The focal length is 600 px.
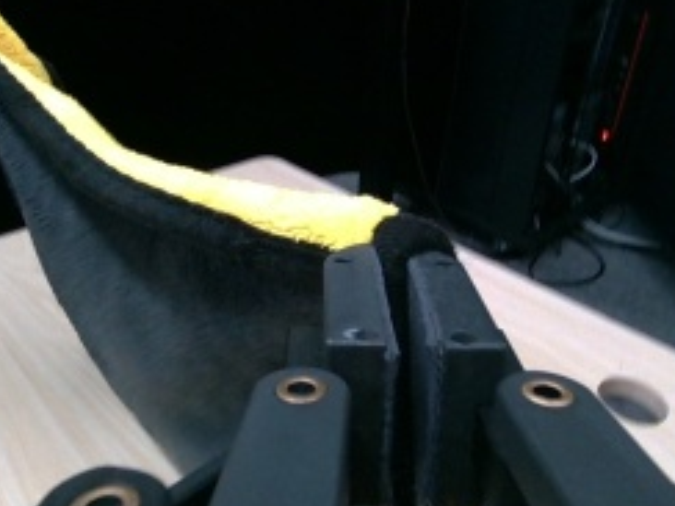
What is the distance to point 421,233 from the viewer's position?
0.366ft

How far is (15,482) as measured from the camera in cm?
36.2

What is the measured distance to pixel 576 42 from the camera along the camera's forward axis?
4.914ft

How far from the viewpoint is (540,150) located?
1582 millimetres

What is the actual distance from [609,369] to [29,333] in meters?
0.459

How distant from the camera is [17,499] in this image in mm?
353

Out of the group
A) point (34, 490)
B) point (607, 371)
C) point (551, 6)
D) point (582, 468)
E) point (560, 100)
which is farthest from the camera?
point (560, 100)

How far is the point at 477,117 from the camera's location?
1.656m

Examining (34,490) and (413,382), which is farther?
(34,490)

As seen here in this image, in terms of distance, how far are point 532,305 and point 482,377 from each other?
48.6 centimetres

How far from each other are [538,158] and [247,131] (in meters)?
0.808

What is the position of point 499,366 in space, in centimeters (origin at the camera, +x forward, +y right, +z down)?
(7.3, 2.0, 1.4)

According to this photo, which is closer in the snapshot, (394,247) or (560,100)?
(394,247)

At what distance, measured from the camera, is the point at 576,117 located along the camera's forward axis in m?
1.694

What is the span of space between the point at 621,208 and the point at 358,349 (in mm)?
2131

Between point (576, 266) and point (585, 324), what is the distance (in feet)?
4.994

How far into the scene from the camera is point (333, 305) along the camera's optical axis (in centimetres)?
8.4

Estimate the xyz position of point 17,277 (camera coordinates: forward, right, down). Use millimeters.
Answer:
(539, -290, 23)

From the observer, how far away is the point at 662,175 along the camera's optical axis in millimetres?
1758

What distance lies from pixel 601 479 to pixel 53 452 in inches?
15.78

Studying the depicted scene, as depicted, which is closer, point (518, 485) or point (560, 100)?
point (518, 485)

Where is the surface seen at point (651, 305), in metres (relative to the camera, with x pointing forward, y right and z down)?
(1.773, 0.921, 0.154)

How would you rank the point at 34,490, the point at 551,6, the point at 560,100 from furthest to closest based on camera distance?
the point at 560,100, the point at 551,6, the point at 34,490
